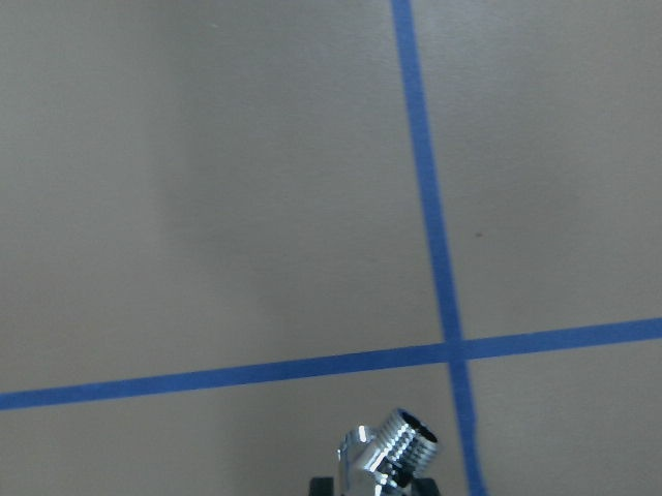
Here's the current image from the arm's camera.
Prompt: i need the depth for the spot at pixel [401, 138]
Response: 0.258 metres

Prompt: Camera-to-spot at pixel [66, 164] range?
Response: 0.287 metres

Prompt: distance from camera to the spot at pixel [387, 435]?
Response: 0.156 metres

